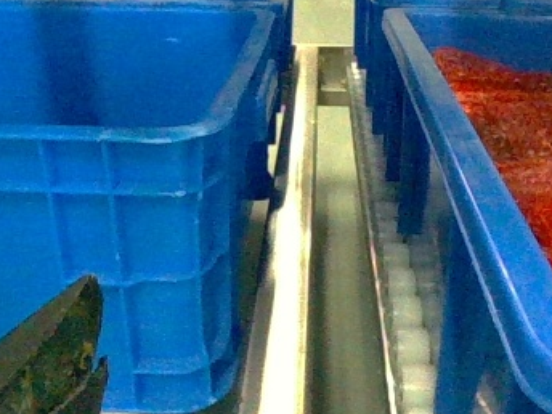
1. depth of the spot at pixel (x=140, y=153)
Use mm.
approximately 291 millimeters
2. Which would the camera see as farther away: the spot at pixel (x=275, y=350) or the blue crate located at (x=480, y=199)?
the spot at pixel (x=275, y=350)
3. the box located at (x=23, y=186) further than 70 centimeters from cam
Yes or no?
no
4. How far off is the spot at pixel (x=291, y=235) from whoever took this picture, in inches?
approximately 21.5 inches
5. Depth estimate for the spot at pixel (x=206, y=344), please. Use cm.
approximately 35.1 centimeters
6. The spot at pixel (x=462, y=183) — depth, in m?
approximately 0.262 meters
